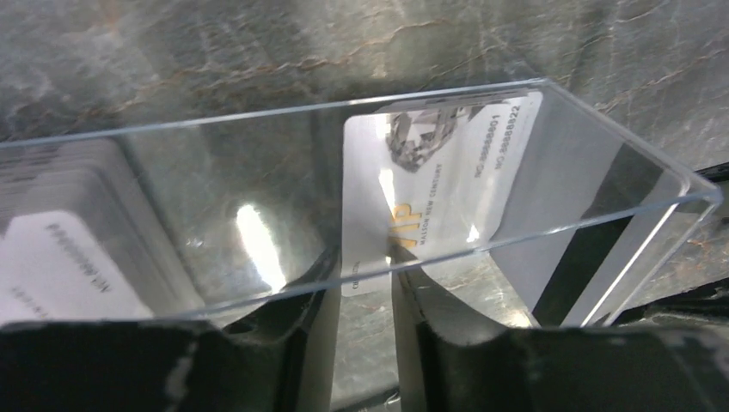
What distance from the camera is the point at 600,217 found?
105mm

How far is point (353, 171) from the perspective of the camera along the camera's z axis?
12.5cm

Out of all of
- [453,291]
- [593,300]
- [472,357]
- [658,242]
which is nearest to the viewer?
[472,357]

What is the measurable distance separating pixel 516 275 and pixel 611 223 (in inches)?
2.19

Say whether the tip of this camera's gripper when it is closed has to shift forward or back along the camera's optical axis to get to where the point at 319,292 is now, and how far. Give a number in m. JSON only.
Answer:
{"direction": "back", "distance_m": 0.054}

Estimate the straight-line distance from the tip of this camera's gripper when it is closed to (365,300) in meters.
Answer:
0.048

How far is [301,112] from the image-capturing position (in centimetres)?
10.9

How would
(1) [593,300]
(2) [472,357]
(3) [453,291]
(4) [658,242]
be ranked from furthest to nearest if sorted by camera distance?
1. (3) [453,291]
2. (1) [593,300]
3. (4) [658,242]
4. (2) [472,357]

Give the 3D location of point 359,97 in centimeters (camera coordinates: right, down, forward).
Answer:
(-0.3, -3.3, 11.1)

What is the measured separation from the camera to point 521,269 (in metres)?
0.151

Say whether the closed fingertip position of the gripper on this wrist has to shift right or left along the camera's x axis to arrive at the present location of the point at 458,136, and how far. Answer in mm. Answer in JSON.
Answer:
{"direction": "right", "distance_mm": 31}

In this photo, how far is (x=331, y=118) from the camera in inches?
4.47

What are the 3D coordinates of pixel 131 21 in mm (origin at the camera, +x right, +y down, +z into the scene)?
(-54, -42, 83)

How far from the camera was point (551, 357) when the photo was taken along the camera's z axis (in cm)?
3.1

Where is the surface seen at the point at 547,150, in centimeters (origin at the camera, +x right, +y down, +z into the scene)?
(6.0, -2.0, 12.6)

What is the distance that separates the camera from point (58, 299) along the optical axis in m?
0.089

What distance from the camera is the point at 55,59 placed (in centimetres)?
8.4

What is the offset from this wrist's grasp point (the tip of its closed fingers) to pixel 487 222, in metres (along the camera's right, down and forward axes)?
(0.049, -0.012, 0.001)

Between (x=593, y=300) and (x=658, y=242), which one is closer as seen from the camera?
(x=658, y=242)

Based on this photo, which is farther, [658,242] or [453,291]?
[453,291]

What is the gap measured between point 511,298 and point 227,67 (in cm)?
20.8

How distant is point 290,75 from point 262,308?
2.42 inches

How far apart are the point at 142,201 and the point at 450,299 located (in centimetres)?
9.4

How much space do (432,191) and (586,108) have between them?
0.180ft

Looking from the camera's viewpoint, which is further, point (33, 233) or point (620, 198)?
point (620, 198)

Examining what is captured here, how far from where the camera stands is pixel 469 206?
14.2 cm

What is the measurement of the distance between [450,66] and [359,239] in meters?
0.069
